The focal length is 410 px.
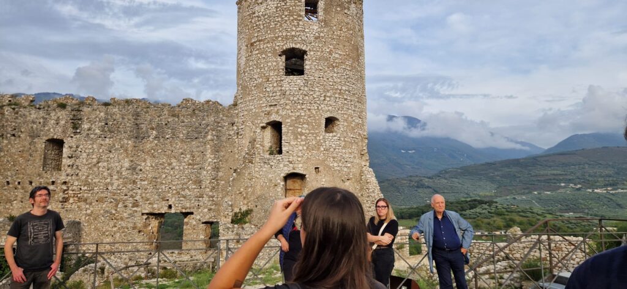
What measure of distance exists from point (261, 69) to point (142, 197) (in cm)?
666

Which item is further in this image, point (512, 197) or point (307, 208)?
point (512, 197)

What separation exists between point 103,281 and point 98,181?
4770 millimetres

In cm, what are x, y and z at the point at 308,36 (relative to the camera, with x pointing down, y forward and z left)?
(-369, 1383, 18)

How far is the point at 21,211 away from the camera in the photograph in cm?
1489

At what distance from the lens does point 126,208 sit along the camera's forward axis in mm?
15258

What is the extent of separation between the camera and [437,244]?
636 centimetres

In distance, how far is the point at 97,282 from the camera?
1262cm

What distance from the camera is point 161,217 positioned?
15898 mm

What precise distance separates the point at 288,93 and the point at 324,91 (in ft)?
4.03

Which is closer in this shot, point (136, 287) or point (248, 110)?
point (136, 287)

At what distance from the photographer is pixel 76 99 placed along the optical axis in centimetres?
1598

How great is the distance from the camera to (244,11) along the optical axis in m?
14.8

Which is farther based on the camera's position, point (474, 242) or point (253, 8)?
point (253, 8)

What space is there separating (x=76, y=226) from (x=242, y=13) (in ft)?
32.4

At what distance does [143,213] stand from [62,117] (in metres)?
4.89

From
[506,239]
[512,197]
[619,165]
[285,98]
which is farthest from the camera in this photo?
[619,165]

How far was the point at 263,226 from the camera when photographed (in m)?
2.08

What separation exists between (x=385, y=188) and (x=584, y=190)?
28.6 metres

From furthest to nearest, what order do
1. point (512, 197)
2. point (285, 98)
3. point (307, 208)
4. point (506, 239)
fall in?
point (512, 197) > point (506, 239) > point (285, 98) > point (307, 208)

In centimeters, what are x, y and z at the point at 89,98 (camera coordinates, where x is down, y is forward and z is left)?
(-182, 1591, 877)

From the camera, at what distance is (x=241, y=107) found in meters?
14.8

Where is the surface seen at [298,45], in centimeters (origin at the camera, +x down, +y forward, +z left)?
(-335, 1372, 51)
